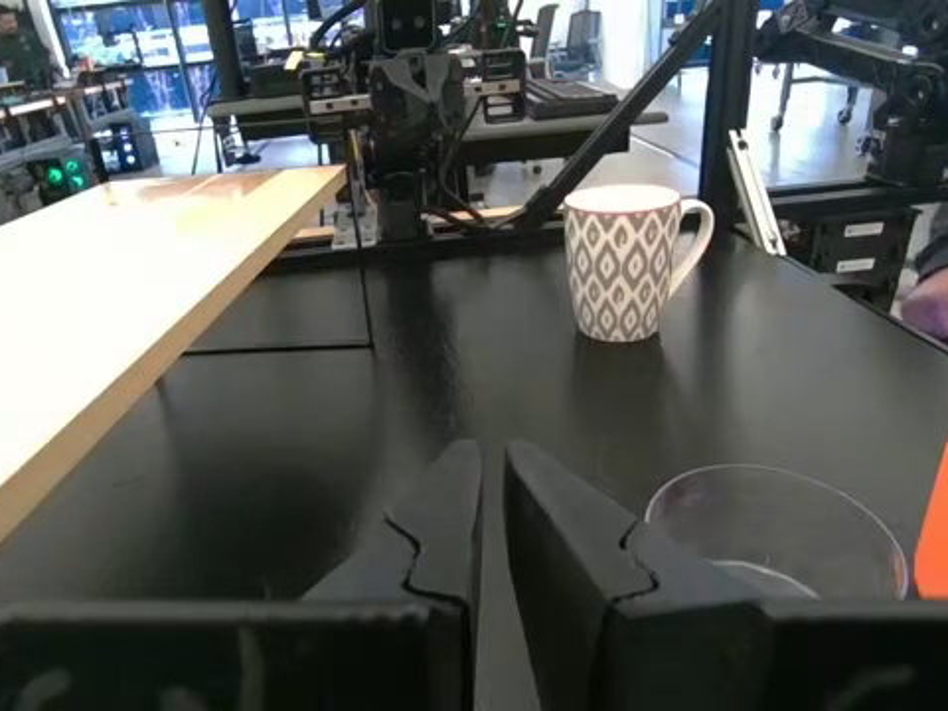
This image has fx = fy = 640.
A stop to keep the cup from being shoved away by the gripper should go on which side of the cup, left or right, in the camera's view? Right.
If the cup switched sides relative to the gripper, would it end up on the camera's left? Yes.
